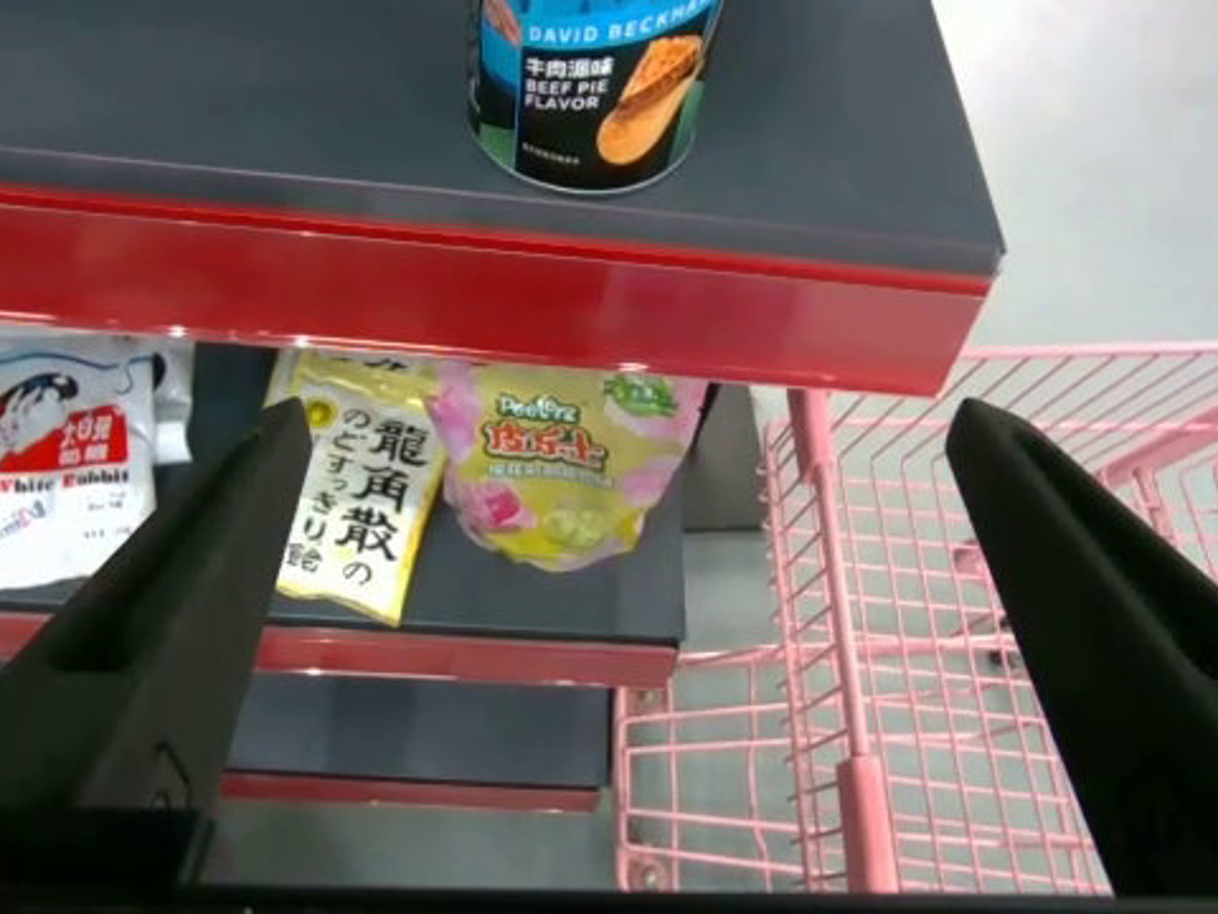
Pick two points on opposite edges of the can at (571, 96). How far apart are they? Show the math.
Real span ~ 6.0 cm
Edges: (470, 96), (701, 96)
Span in the image = 701 - 470 = 231 px
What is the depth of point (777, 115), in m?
0.249
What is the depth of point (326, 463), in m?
0.612
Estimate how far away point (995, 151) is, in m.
1.746
